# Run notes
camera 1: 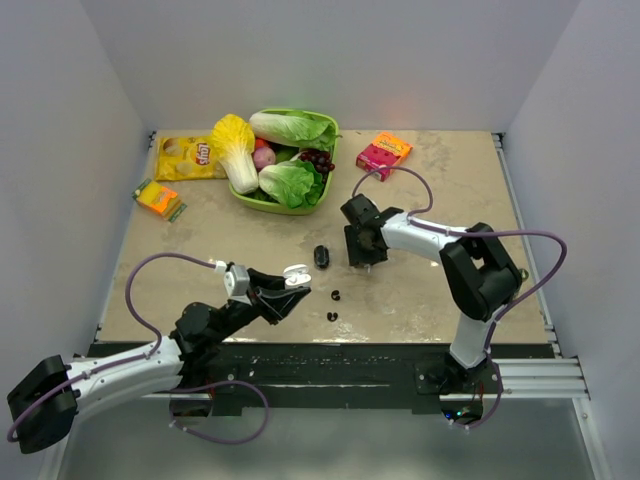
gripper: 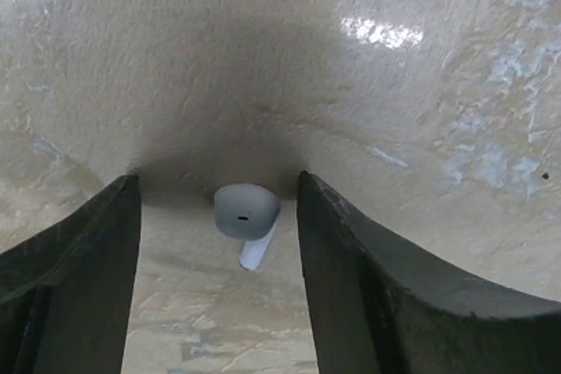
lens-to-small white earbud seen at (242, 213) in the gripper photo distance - 14.9 cm
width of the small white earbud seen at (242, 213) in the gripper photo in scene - 1.6 cm
